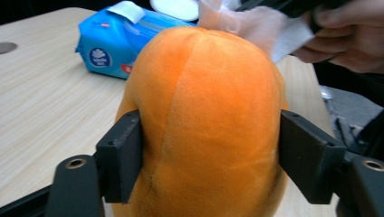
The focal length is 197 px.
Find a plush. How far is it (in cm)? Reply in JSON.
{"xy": [209, 104], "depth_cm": 7.2}
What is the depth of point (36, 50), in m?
0.324
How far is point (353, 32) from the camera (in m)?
0.168
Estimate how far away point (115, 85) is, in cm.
27.3
